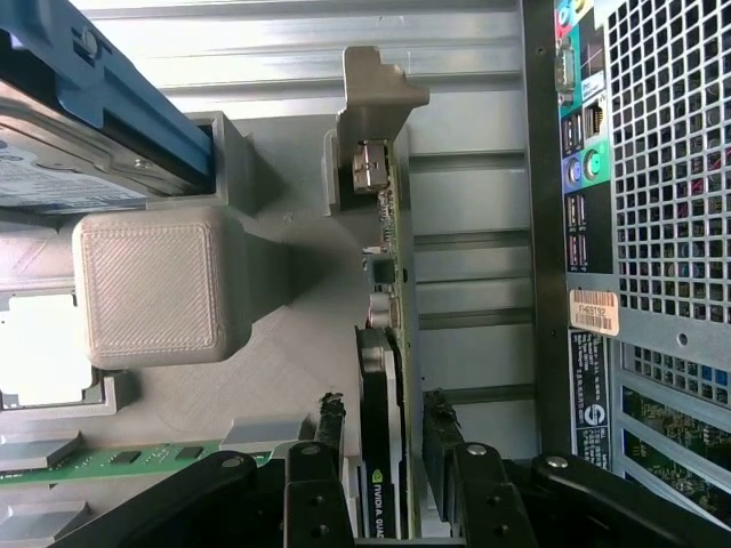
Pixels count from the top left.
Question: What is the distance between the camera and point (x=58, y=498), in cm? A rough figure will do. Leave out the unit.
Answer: 22

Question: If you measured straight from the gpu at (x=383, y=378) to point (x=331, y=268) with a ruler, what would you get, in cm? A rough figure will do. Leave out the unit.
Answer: 9

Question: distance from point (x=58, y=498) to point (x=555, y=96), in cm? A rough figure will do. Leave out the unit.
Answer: 31

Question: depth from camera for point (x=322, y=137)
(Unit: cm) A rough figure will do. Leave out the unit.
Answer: 22

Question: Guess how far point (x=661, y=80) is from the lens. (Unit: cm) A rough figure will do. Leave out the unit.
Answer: 15

